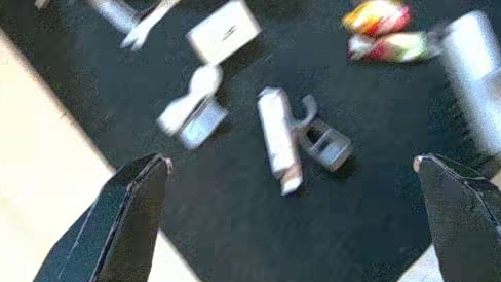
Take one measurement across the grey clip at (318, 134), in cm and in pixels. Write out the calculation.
Actual size ≈ 5.7 cm
Edge pixels: (303, 148), (329, 125)
Size in the image = sqrt((329 - 303)^2 + (148 - 125)^2) = 35 px
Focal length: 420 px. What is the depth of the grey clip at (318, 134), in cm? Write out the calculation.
Distance from the camera = focal length * actual size / size in the image = 420 * 5.7 / 35 = 68.4 cm
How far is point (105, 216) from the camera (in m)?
0.078
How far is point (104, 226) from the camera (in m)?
0.075
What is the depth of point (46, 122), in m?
0.778
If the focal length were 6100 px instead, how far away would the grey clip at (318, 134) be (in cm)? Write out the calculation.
Distance from the camera = focal length * actual size / size in the image = 6100 * 5.7 / 35 = 993.4 cm
